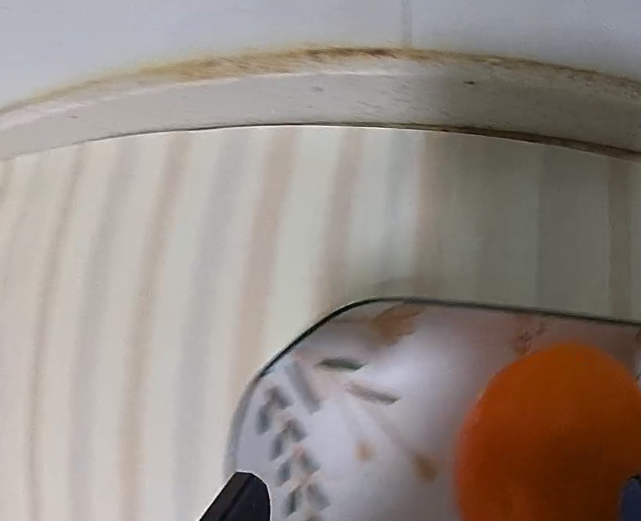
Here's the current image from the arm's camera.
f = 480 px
Work out how far the floral plate at pixel x=359, y=491 is from the camera's viewpoint. Tell me briefly.
=> Depth: 181 millimeters.
Determine whether pixel x=73, y=412 is located at a distance greater than 170 millimeters from the camera.
=> yes
Report the depth difference of pixel x=352, y=90 with respect to pixel x=586, y=76. Tell me briefly.
=> By about 43 millimeters.
depth from camera for pixel x=316, y=376
Tell me briefly.
=> I'd estimate 189 millimeters.
